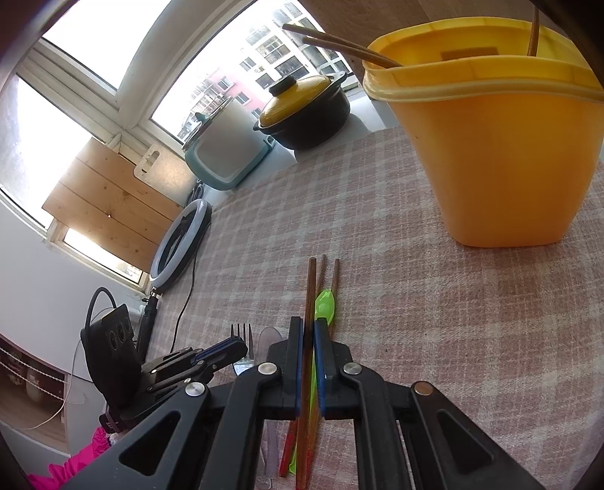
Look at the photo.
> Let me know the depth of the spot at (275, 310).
9.5 inches
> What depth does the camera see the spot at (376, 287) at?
7.3 inches
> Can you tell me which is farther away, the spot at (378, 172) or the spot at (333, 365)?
The spot at (378, 172)
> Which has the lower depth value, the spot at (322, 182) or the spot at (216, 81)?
The spot at (322, 182)
